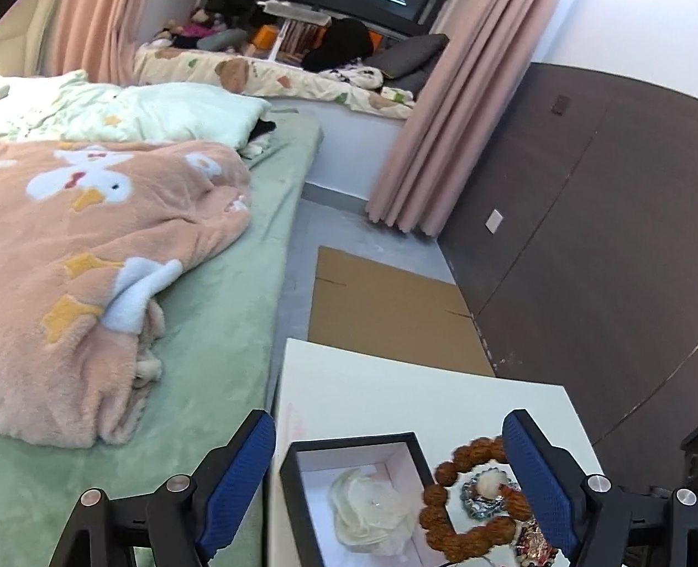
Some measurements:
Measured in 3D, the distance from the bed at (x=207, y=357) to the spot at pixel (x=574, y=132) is 52.8 inches.
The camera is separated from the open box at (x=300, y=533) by 7.4 inches.
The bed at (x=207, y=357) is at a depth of 12.7 inches.
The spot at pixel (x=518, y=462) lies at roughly 3.4 inches from the camera.
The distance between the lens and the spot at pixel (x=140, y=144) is 23.0 inches.
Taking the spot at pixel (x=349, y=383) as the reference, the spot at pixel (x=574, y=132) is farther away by 24.6 inches.
